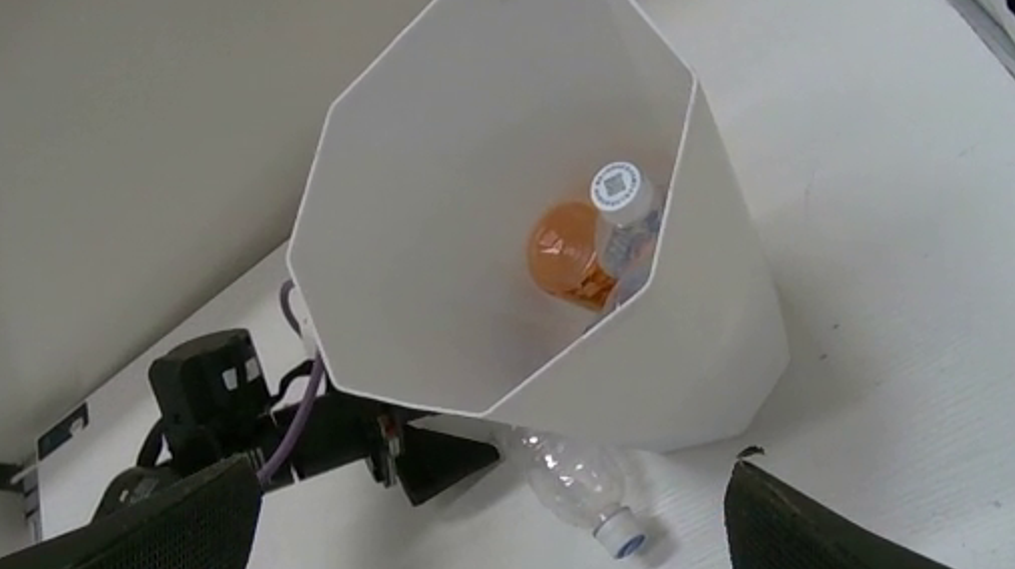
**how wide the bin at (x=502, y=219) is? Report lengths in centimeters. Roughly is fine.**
About 21 centimeters

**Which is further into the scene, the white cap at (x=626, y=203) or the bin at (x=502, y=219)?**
The bin

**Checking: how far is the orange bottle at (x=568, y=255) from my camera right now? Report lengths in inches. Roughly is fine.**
About 20 inches

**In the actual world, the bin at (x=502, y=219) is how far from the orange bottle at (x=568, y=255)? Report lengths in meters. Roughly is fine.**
About 0.05 meters

